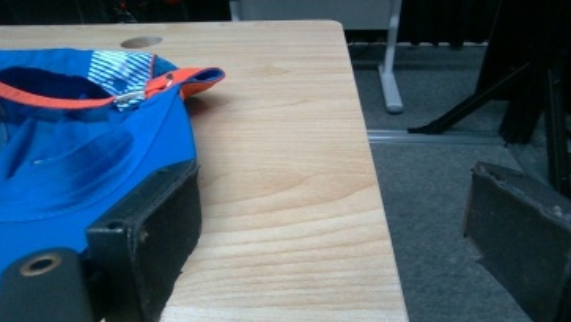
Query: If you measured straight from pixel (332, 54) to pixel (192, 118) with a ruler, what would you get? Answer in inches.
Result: 7.0 inches.
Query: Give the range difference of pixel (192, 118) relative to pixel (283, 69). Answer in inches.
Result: -2.8 inches.
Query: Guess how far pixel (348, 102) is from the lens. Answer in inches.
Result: 10.8 inches.
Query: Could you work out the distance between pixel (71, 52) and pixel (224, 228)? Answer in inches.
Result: 8.4 inches.
